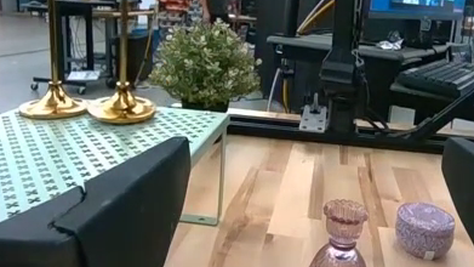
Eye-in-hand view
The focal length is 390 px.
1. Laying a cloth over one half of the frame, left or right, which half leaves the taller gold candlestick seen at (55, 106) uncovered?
right
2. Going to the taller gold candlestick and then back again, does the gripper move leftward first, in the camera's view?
yes
